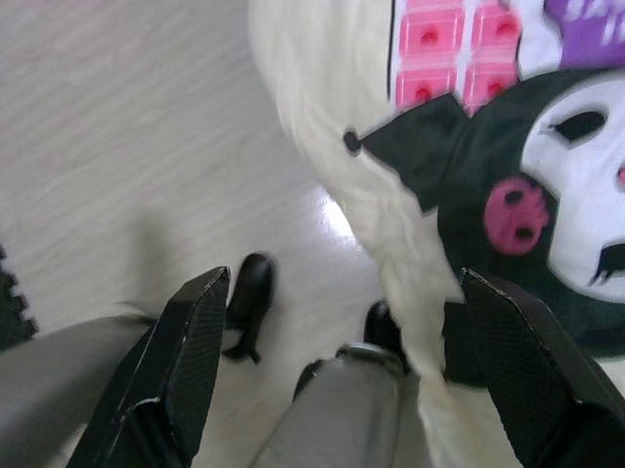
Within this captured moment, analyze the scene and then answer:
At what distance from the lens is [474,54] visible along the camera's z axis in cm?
15.4

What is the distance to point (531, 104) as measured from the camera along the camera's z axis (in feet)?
0.473

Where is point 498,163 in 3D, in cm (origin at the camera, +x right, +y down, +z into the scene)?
(7.1, -2.5, 15.0)

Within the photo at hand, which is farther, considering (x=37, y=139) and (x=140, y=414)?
(x=37, y=139)

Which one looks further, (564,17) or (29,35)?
(29,35)

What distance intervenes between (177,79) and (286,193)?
10.90 inches

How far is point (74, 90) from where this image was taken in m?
0.742

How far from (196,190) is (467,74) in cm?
59.9

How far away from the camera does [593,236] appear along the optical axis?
13.9cm

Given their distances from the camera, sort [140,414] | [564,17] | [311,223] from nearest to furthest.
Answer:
[140,414] → [564,17] → [311,223]

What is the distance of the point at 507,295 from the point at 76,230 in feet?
2.710

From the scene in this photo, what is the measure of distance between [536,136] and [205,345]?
13.3cm

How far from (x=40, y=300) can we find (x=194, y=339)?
865 millimetres

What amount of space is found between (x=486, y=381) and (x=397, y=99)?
0.389 ft

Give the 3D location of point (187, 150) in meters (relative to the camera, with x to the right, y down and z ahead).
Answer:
(-0.215, -0.136, 0.683)

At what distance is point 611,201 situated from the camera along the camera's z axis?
137mm

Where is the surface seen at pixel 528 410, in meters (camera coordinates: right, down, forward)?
(0.043, 0.036, 0.079)

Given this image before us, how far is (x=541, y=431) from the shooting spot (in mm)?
75

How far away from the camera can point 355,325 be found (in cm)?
63.0

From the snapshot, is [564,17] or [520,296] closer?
[520,296]

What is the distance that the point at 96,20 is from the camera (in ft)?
2.392

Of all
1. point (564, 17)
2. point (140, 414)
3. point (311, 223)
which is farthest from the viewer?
point (311, 223)

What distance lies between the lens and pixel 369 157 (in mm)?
190
